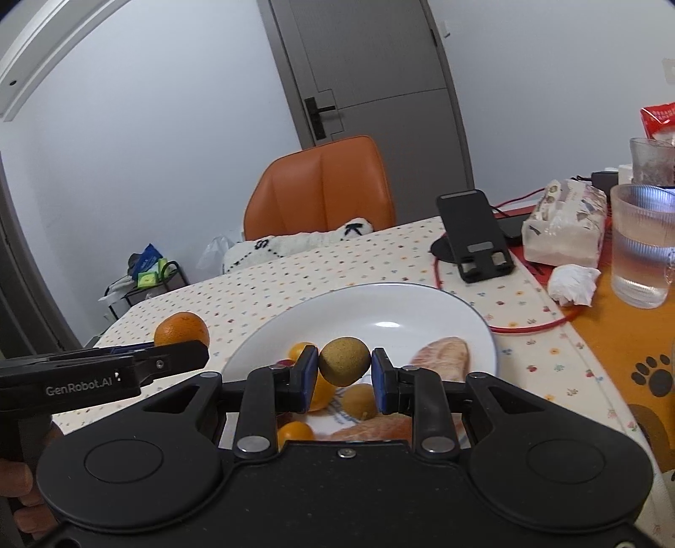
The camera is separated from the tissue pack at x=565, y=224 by twenty-six centimetres.
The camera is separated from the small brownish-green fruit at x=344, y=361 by thirteen centimetres.
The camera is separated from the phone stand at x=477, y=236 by thirty-four centimetres.
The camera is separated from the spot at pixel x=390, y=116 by one hundred fifty-one centimetres.
